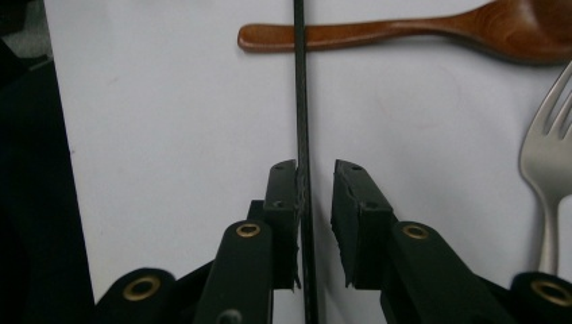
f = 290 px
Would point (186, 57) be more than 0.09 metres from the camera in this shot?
Yes.
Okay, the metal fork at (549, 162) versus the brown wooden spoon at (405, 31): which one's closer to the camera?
The metal fork.
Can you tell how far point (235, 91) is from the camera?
0.155 metres.
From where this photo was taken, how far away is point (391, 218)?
0.074 metres.
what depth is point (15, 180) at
0.207 metres.
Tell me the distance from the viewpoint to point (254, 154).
0.140 metres.
